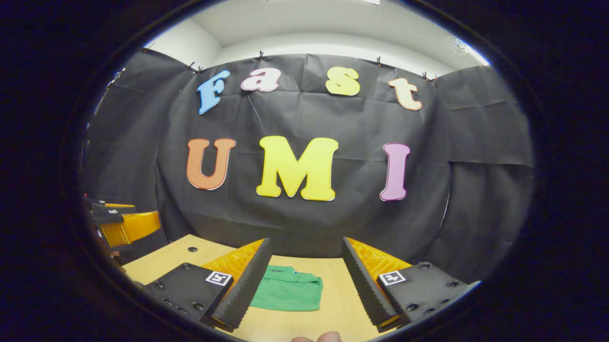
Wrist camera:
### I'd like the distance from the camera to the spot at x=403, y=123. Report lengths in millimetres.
About 669 mm

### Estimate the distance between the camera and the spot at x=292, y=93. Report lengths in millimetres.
About 720 mm

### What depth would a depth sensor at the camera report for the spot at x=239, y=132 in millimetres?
About 686 mm

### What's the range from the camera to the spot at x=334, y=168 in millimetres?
About 661 mm

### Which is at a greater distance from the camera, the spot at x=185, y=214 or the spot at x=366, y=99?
The spot at x=366, y=99

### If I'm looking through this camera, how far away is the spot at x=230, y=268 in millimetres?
About 77 mm

